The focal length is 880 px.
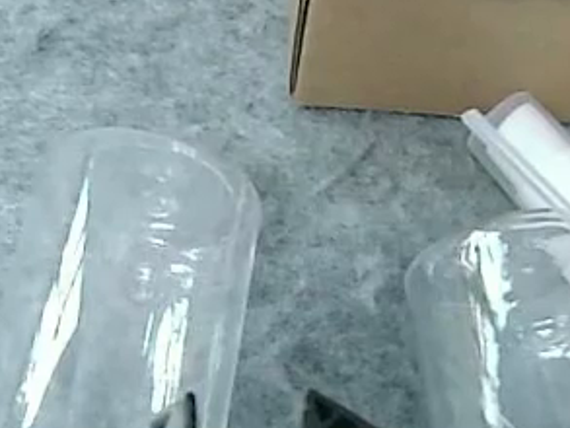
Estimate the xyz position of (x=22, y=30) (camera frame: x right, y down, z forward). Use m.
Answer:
(-0.066, -0.046, 0.229)

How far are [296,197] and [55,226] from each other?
2.20 inches

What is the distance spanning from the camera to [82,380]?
7.19 inches

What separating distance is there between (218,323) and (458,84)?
82 millimetres

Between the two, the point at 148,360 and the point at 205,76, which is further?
the point at 205,76

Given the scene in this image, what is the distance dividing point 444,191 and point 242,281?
5.5cm

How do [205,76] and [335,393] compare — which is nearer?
[335,393]

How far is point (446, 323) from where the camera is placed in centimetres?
19.5

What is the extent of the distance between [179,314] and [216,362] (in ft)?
0.046

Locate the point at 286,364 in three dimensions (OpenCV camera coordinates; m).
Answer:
(0.000, 0.033, 0.189)

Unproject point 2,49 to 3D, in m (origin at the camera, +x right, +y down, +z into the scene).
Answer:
(-0.070, -0.041, 0.226)

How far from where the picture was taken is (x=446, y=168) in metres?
0.216

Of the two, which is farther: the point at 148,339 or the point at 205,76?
the point at 205,76

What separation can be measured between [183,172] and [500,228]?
0.247 ft

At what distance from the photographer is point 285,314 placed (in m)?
0.195

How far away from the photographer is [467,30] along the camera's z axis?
19.7cm

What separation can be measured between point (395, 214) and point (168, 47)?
7.3cm

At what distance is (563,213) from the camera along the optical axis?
0.636 ft

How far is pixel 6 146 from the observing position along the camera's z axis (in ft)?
0.696

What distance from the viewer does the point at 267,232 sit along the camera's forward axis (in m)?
0.204

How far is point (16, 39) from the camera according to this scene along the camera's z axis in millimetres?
228
